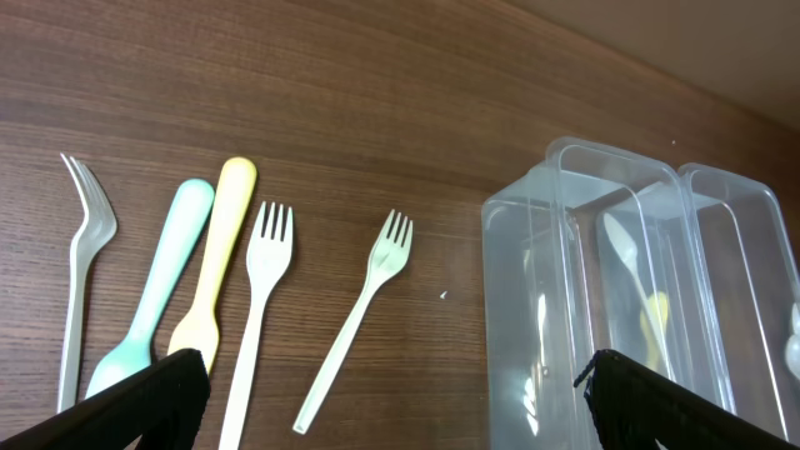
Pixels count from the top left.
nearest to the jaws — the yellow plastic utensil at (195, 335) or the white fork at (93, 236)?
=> the yellow plastic utensil
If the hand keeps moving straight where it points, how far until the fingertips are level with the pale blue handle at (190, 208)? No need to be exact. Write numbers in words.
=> one hundred sixty millimetres
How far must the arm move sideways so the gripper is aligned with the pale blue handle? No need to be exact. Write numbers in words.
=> left by one hundred thirty-one millimetres
